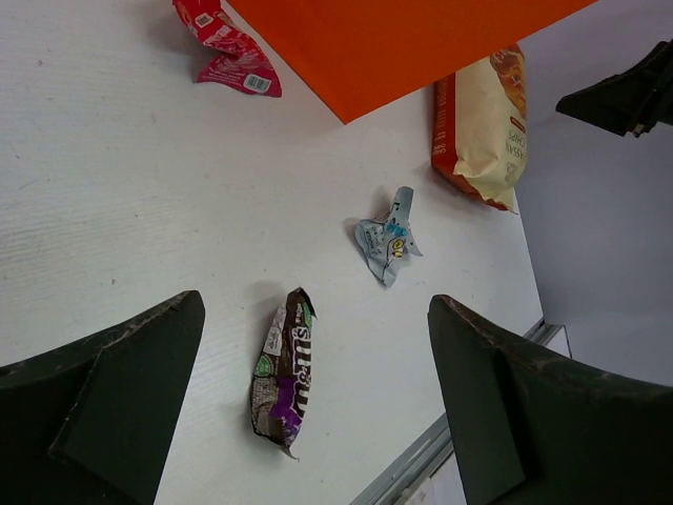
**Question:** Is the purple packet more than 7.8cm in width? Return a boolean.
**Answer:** False

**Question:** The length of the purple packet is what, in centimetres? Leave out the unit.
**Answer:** 10.9

